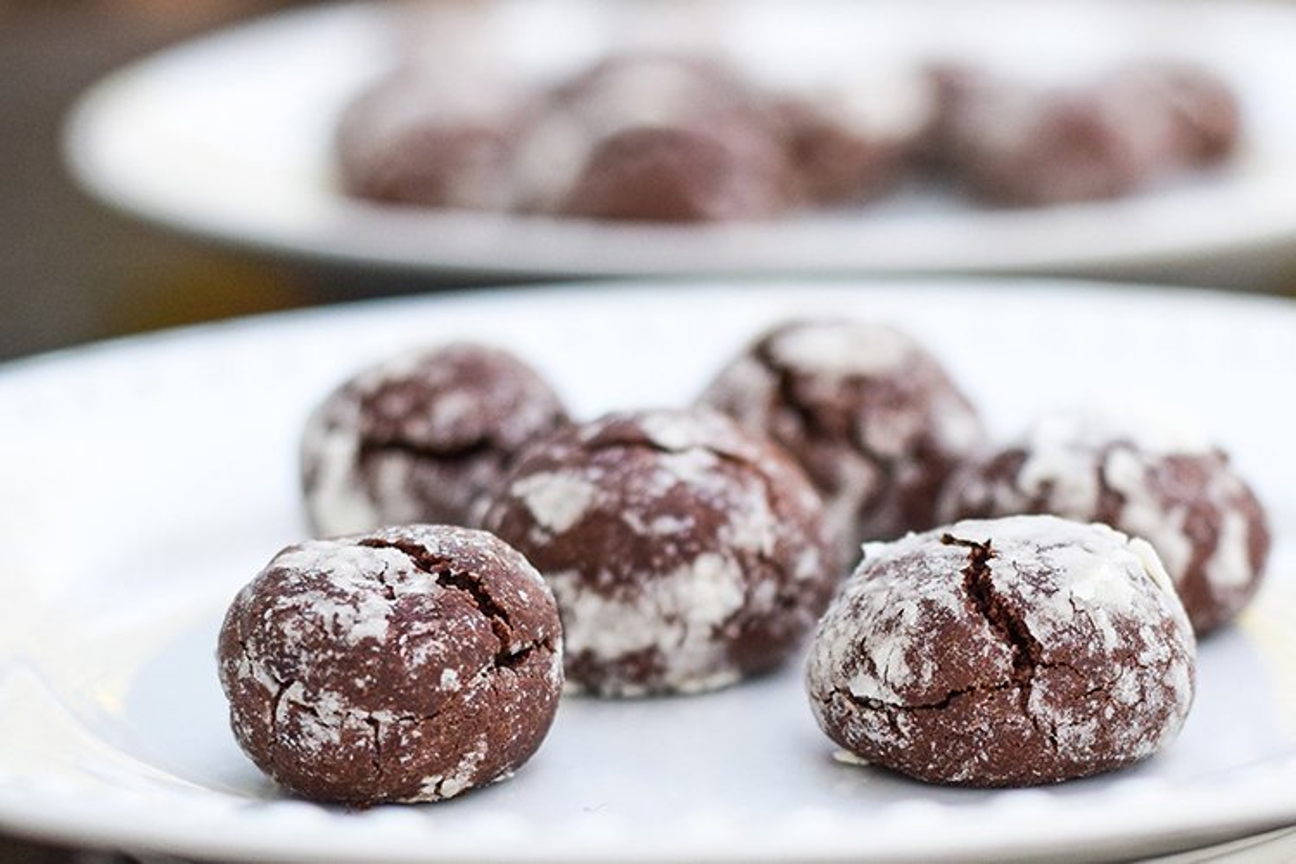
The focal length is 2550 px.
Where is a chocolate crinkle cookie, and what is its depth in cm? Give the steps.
Position in the image: (1006, 655)
Endpoints: (809, 666), (1193, 641)
Span in the image = √((1193 - 809)² + (666 - 641)²) = 385 px
Physical span ≈ 4.0 cm
Depth = focal length × physical span / span in the image = 2550 × 4.0 / 385 = 26.5 cm
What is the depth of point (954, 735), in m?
0.26
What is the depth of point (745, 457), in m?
0.30
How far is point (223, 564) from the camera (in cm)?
34.5
